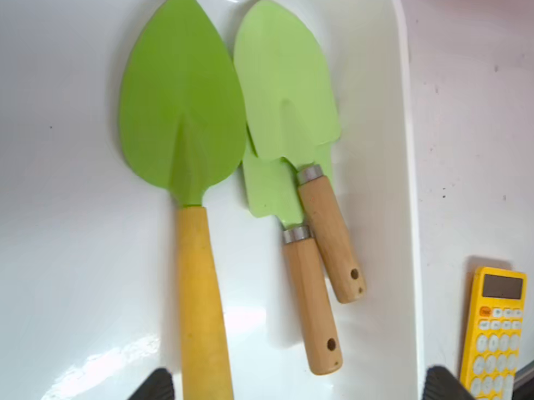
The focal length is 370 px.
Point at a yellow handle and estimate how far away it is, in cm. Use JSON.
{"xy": [204, 337], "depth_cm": 18.5}
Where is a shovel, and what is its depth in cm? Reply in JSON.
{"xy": [182, 110], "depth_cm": 20.8}
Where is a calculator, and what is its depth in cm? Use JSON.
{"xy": [490, 344], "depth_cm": 35.2}
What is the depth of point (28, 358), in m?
0.173
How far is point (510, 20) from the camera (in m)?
0.414
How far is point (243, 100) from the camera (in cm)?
22.3
